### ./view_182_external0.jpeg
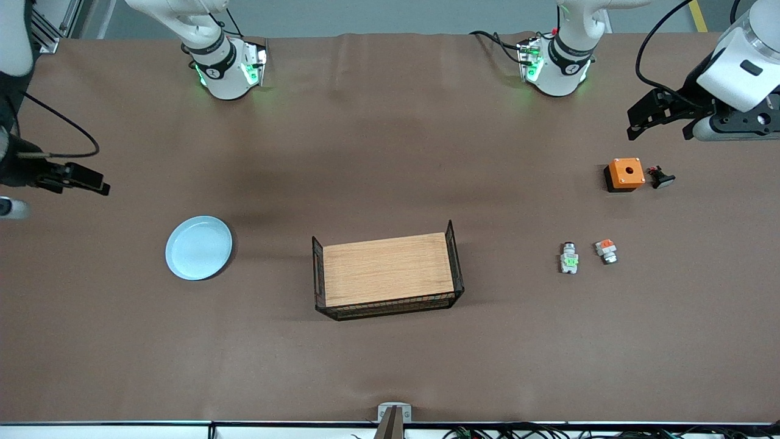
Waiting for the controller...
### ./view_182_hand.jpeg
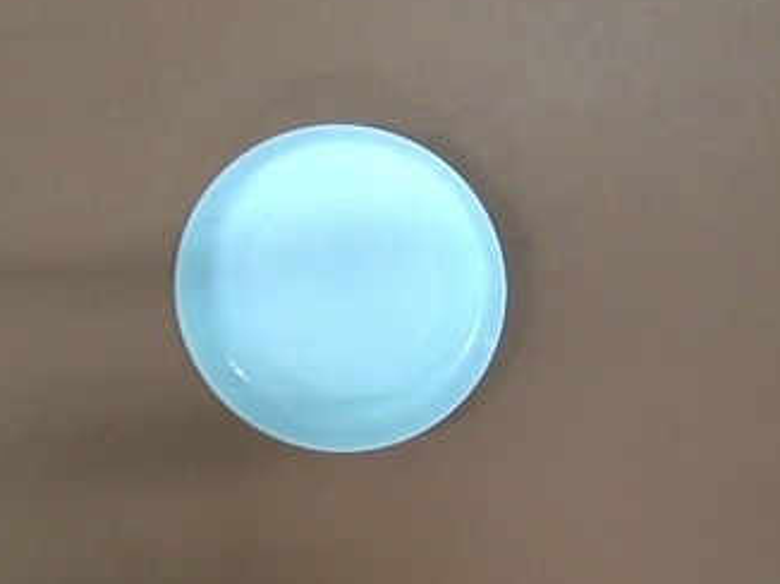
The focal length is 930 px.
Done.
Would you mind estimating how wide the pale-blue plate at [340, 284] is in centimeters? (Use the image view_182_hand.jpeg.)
Approximately 18.6 centimetres.

